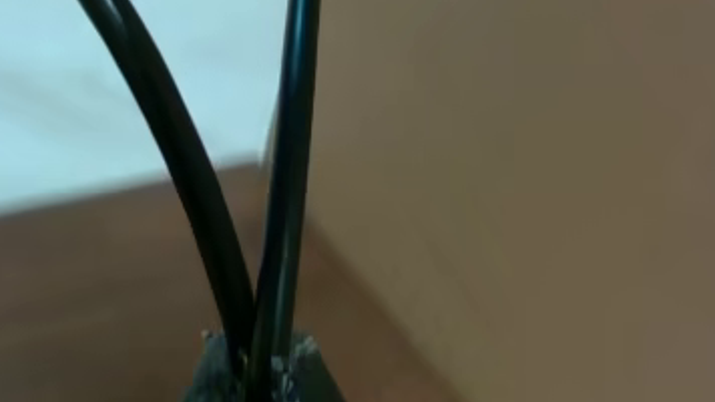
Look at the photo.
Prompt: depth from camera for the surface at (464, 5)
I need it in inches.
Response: Approx. 16.3 inches

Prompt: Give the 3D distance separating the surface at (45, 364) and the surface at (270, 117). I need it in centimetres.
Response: Approx. 30.0 centimetres

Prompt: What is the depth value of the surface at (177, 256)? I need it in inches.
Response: Approx. 20.2 inches

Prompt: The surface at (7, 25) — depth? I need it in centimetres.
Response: Approx. 39.0 centimetres

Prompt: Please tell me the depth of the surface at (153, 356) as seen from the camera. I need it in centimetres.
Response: Approx. 43.9 centimetres

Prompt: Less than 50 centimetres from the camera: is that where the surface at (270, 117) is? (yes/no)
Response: No

